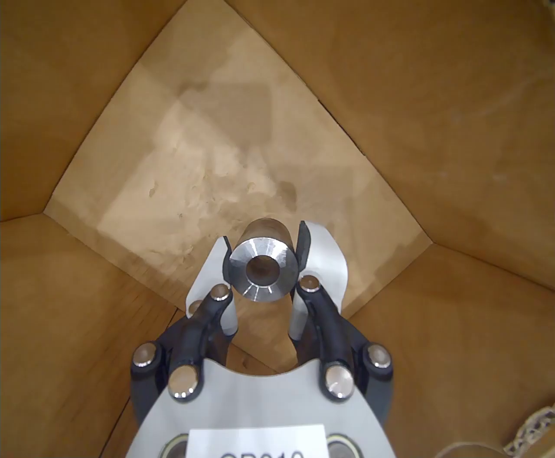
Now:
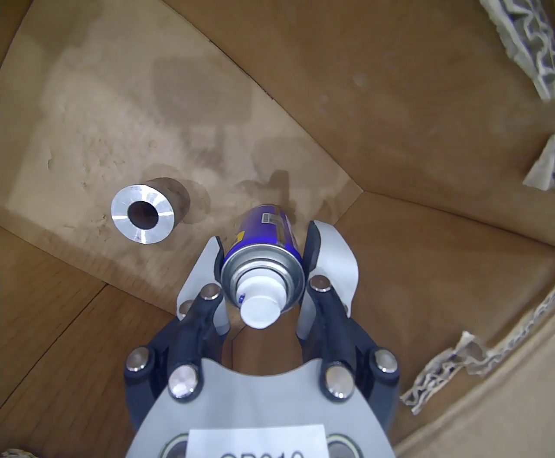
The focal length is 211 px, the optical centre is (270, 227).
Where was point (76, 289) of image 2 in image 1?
[155, 316]
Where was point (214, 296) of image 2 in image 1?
on the gripper
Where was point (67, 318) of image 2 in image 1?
hidden
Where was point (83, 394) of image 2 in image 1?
hidden
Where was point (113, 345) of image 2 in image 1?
hidden
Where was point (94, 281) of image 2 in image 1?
[168, 305]
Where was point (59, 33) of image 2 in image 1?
[181, 73]
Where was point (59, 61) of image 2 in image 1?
[178, 100]
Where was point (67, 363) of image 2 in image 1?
hidden
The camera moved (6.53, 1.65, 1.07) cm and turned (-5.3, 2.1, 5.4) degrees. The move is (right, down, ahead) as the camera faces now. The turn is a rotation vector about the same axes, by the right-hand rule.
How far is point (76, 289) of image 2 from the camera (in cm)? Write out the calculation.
Same point in image 1: (155, 316)
Lens distortion: too large to triangulate
Depth by eye ≈ 17.2 cm
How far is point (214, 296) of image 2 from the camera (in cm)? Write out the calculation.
Same point in image 1: it moves with the camera, so can't triangulate
Depth by eye ≈ 8.2 cm
